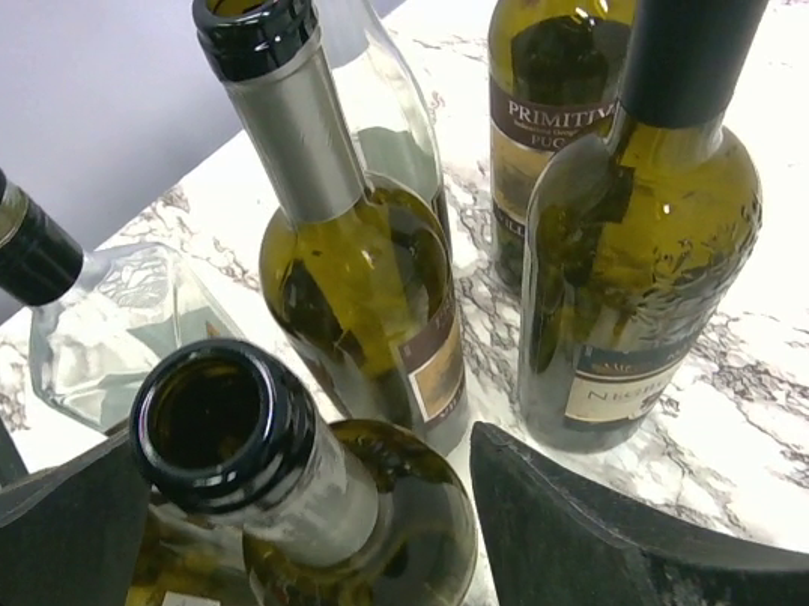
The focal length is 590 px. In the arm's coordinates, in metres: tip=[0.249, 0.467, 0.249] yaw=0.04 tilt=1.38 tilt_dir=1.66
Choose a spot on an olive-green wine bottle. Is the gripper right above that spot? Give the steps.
Olive-green wine bottle: pixel (647, 212)
Going straight down, the gripper lands at: (418, 580)
Offset right in the image ~ 0.101 m
Offset up in the image ~ 0.071 m
Image right, in the arm's axes = (cos(yaw), sin(yaw)) = (cos(0.04), sin(0.04)) = (0.999, 0.040)
Image up, in the arm's axes = (-sin(yaw), cos(yaw)) = (-0.040, 0.999)
Move = offset right * image right + offset up * image up = 0.101 * (0.999, 0.040) + 0.071 * (-0.040, 0.999) = (0.098, 0.075) m
Goal = tip + move = (0.249, 0.467) + (0.098, 0.075) = (0.347, 0.542) m
Length of the move = sqrt(0.098**2 + 0.075**2) = 0.123 m
Lined up (within 0.02 m)? 0.123 >= 0.02, so no
